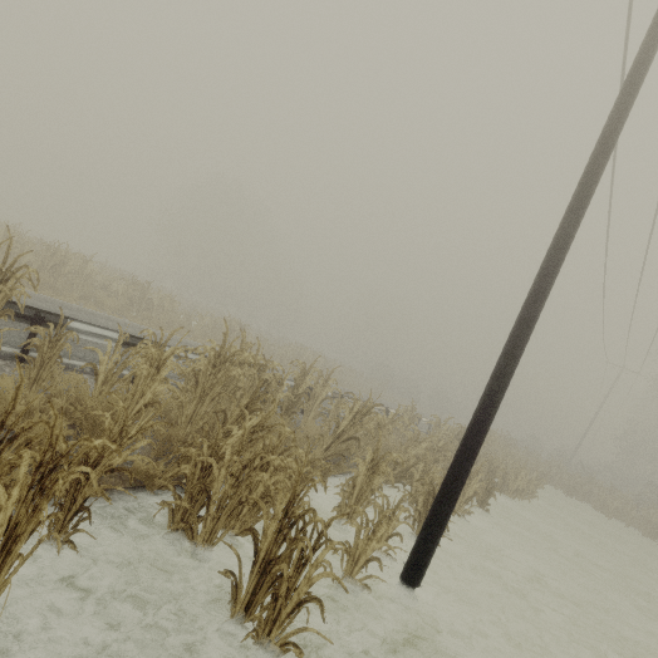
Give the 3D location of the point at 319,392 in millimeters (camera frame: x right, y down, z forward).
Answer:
(-259, 1745, 11001)

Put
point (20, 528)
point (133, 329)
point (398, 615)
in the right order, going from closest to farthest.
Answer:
point (20, 528) → point (398, 615) → point (133, 329)

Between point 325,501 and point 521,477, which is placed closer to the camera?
point 325,501

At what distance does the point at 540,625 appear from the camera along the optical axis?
721cm

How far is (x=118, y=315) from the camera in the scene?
54.3 ft

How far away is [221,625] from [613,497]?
27.9 m

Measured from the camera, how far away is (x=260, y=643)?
3.48 meters

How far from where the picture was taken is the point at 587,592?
10.4 meters

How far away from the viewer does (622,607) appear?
1044 cm

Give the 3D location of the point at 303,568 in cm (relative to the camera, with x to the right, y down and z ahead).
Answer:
(-23, 210, 351)

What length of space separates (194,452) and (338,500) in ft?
13.9

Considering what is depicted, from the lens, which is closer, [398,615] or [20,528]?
[20,528]

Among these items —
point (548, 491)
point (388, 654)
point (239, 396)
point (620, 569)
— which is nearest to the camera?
point (388, 654)

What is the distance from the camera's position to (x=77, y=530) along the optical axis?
355 centimetres

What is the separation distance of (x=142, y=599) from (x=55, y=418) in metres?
2.23

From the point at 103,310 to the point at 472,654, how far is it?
1671 cm

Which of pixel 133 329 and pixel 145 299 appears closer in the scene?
pixel 133 329

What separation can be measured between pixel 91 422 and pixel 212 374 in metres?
1.81

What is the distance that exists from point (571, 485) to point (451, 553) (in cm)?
2234

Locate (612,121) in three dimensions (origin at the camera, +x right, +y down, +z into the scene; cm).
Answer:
(402, -295, 571)

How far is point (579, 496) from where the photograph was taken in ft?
85.9

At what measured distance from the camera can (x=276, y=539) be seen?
3701 millimetres
